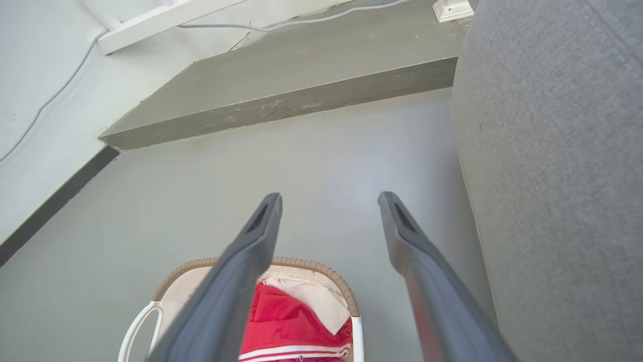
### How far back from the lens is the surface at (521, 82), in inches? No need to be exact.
~7 in

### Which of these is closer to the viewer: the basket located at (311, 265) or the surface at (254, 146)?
the basket located at (311, 265)

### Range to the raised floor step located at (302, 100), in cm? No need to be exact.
~56 cm

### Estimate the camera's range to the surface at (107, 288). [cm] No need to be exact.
~53 cm

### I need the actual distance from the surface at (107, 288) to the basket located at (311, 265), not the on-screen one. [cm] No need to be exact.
~55 cm

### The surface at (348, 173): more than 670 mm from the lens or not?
no

